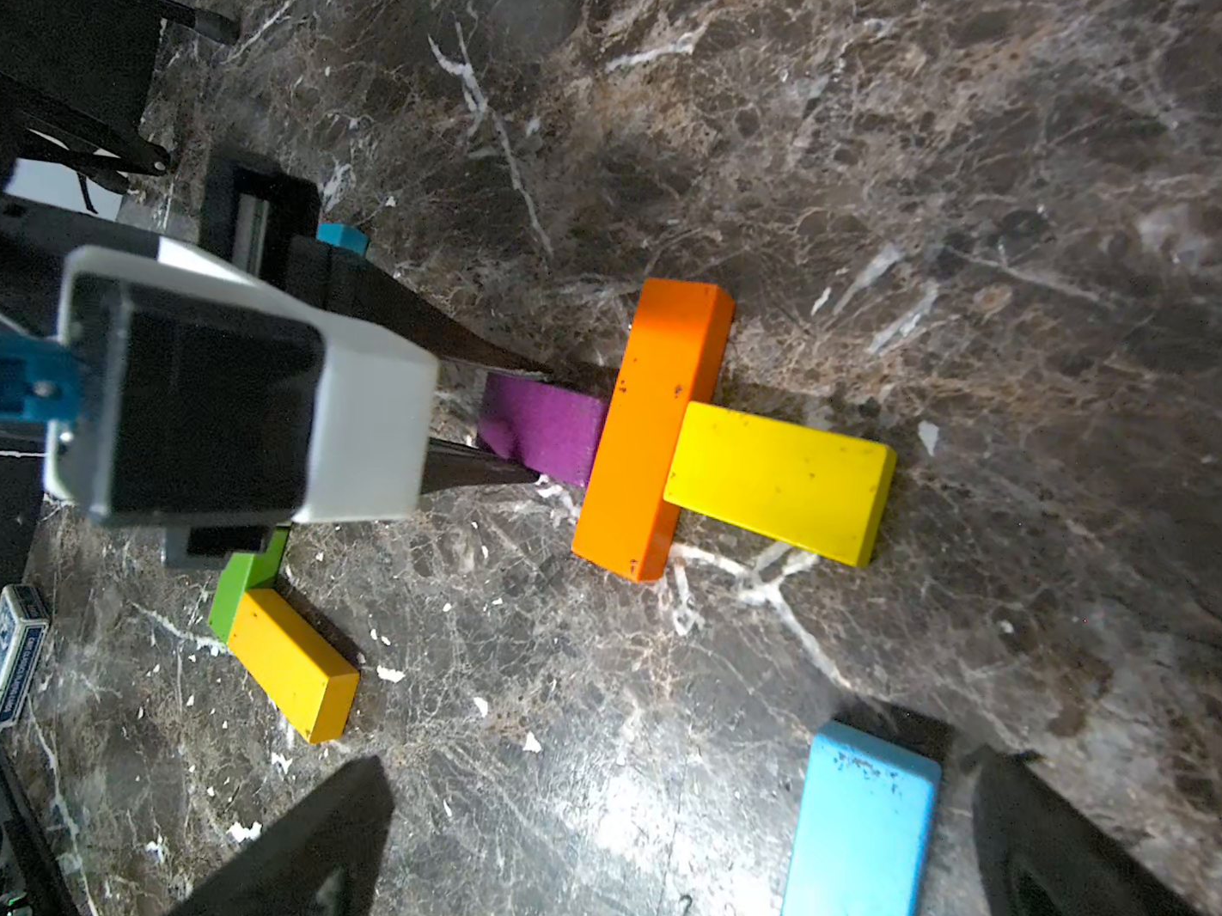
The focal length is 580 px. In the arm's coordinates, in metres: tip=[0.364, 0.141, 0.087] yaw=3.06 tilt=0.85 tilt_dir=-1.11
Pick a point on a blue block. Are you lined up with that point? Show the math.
Blue block: pixel (874, 784)
Spot straight below the gripper: (811, 715)
Error right in the image ≈ 0.019 m
Error up in the image ≈ -0.010 m
Image right, in the arm's axes = (cos(yaw), sin(yaw)) = (cos(3.06), sin(3.06)) = (-0.997, 0.082)
Image up, in the arm's axes = (-sin(yaw), cos(yaw)) = (-0.082, -0.997)
Move = error right · image right + error up · image up = 0.019 · (-0.997, 0.082) + (-0.010) · (-0.082, -0.997) = (-0.018, 0.012) m
Target = tip + move = (0.364, 0.141) + (-0.018, 0.012) = (0.346, 0.153) m
Distance to move = √((-0.018)² + 0.012²) = 0.022 m
Lined up (within 0.02 m)? 0.022 ≥ 0.02, so no
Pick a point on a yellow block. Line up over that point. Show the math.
Yellow block: pixel (788, 480)
Spot straight below the gripper: (811, 715)
Error right in the image ≈ 0.002 m
Error up in the image ≈ 0.057 m
Image right, in the arm's axes = (cos(yaw), sin(yaw)) = (cos(3.06), sin(3.06)) = (-0.997, 0.082)
Image up, in the arm's axes = (-sin(yaw), cos(yaw)) = (-0.082, -0.997)
Move = error right · image right + error up · image up = 0.002 · (-0.997, 0.082) + 0.057 · (-0.082, -0.997) = (-0.007, -0.057) m
Target = tip + move = (0.364, 0.141) + (-0.007, -0.057) = (0.357, 0.084) m
Distance to move = √((-0.007)² + (-0.057)²) = 0.057 m
Lined up already (within 0.02 m)? 0.057 ≥ 0.02, so no
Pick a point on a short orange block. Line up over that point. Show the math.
Short orange block: pixel (685, 312)
Spot straight below the gripper: (811, 715)
Error right in the image ≈ -0.028 m
Error up in the image ≈ 0.111 m
Image right, in the arm's axes = (cos(yaw), sin(yaw)) = (cos(3.06), sin(3.06)) = (-0.997, 0.082)
Image up, in the arm's axes = (-sin(yaw), cos(yaw)) = (-0.082, -0.997)
Move = error right · image right + error up · image up = -0.028 · (-0.997, 0.082) + 0.111 · (-0.082, -0.997) = (0.019, -0.113) m
Target = tip + move = (0.364, 0.141) + (0.019, -0.113) = (0.383, 0.028) m
Distance to move = √(0.019² + (-0.113)²) = 0.115 m
Lined up already (within 0.02 m)? 0.115 ≥ 0.02, so no
